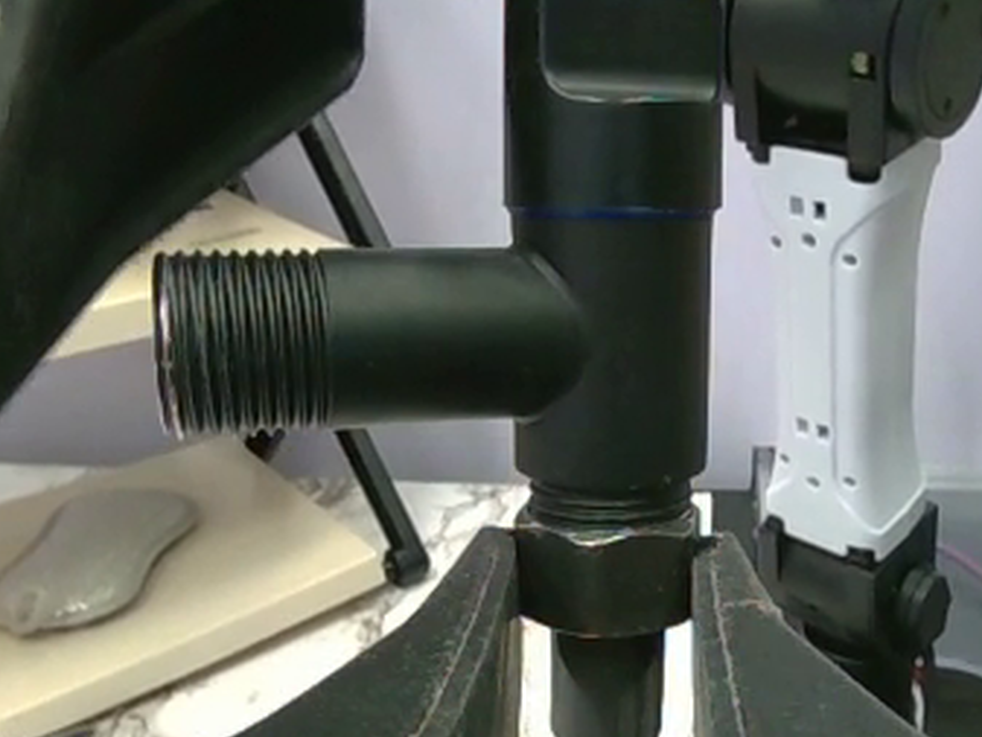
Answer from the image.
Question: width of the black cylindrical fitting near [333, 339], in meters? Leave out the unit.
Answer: 0.019

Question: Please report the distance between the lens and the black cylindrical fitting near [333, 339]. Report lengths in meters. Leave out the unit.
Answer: 0.120

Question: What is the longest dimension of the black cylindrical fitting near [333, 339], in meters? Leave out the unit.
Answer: 0.045

